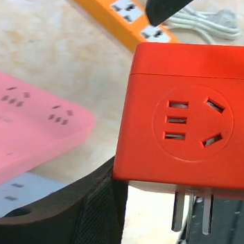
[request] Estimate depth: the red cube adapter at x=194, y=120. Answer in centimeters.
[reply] 11.1
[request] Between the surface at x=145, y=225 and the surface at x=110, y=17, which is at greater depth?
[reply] surface at x=110, y=17
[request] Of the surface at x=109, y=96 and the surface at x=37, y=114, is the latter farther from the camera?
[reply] No.
